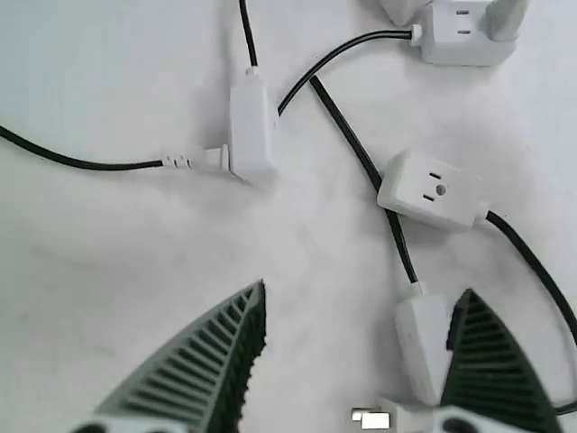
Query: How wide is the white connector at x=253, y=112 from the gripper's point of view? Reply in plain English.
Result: The breadth of the white connector at x=253, y=112 is about 23 mm.
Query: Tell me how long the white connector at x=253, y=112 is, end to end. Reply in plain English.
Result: The object referred to as the white connector at x=253, y=112 is roughly 61 mm long.
